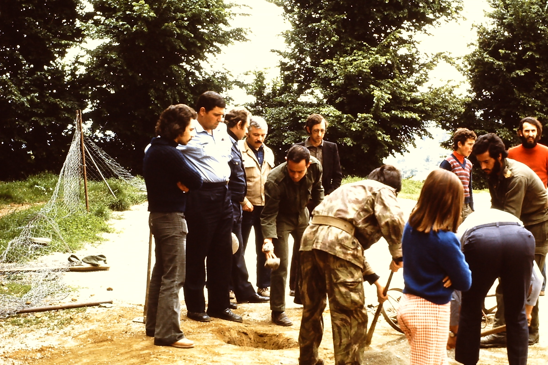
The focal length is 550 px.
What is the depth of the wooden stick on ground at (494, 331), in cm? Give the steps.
Endpoints: (480, 334), (506, 327)
True span ≈ 20.7 cm
Span in the image = √((506 - 480)² + (334 - 327)²) = 27 px
Distance from the camera = focal length × true span / span in the image = 550 × 20.7 / 27 = 421.7 cm
